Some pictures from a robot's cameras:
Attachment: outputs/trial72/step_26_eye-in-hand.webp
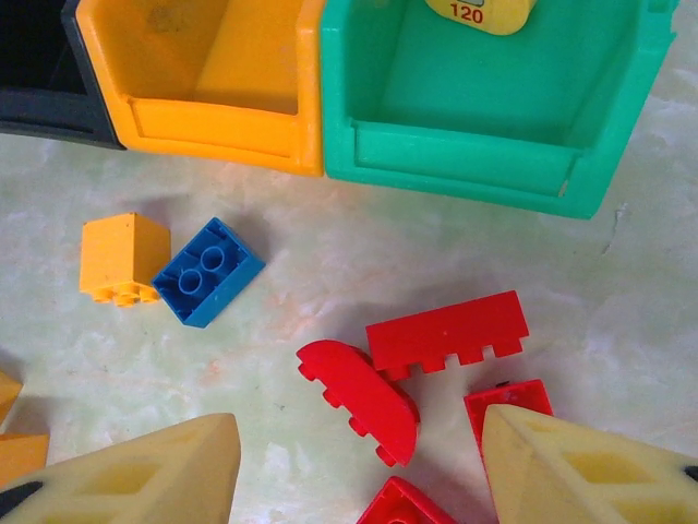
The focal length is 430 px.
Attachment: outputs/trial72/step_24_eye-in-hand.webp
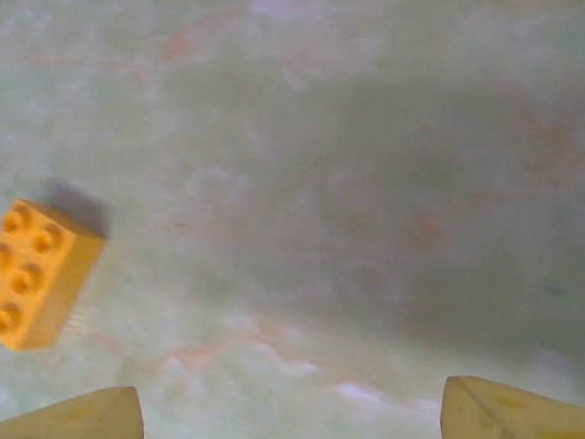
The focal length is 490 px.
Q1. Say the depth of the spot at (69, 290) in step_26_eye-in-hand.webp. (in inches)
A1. approx. 10.0in

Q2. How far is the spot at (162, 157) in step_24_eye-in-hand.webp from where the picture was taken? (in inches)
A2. approx. 7.5in

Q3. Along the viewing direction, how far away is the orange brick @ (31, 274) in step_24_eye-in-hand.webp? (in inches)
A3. approx. 6.7in

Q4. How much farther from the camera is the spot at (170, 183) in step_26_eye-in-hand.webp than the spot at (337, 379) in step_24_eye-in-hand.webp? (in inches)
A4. 3.7in

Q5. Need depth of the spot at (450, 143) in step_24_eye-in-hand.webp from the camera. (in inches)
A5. approx. 6.6in

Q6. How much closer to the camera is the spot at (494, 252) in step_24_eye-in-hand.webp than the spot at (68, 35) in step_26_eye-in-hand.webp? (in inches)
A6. 1.9in

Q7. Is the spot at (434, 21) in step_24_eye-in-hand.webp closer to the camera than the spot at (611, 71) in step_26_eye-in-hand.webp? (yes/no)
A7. no

